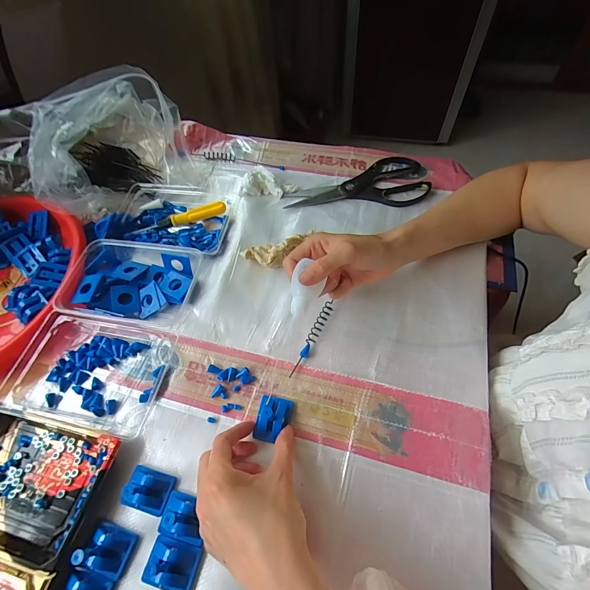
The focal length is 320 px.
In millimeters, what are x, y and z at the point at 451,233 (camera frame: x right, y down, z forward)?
(194, -76, 398)

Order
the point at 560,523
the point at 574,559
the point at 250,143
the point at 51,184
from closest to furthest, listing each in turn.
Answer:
the point at 574,559
the point at 560,523
the point at 51,184
the point at 250,143

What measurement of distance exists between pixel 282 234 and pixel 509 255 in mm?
613

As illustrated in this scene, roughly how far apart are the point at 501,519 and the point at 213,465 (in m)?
0.30

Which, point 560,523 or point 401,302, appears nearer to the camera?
point 560,523

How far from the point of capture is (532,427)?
12.08 inches

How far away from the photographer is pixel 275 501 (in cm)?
25.2

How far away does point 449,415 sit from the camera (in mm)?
330

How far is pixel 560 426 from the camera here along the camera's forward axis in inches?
10.69

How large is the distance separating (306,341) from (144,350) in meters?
0.20

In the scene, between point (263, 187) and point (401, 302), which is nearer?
point (401, 302)

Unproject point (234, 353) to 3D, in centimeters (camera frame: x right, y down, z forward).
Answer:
(-7.2, 6.9, 38.2)

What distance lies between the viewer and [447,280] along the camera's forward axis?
42.0 cm

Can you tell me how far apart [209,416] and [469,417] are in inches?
10.68

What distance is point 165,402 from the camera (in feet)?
1.19

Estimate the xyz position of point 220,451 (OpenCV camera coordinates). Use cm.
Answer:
(-6.5, 13.7, 28.2)

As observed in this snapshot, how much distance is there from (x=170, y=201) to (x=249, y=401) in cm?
34.1

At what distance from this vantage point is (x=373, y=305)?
16.02 inches

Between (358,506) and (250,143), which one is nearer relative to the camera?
(358,506)

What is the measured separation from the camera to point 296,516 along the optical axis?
24.9cm

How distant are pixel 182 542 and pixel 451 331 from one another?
0.35 meters

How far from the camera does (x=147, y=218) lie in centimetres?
49.5

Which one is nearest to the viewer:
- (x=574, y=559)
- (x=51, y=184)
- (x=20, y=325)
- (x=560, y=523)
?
(x=574, y=559)
